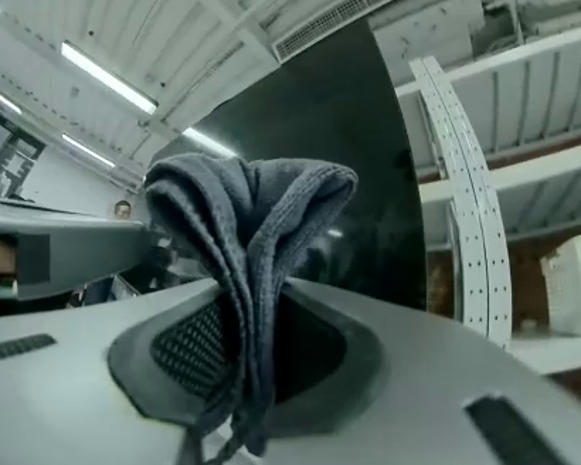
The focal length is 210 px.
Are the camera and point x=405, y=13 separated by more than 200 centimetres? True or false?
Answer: false
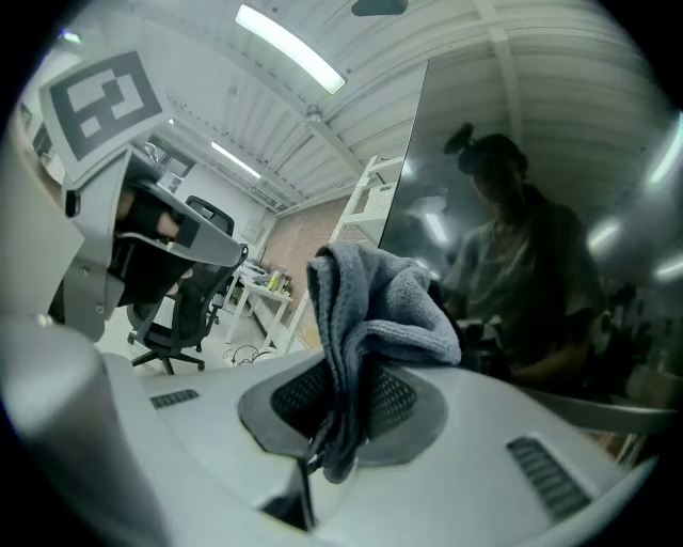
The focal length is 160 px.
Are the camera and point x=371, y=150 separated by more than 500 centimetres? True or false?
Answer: false
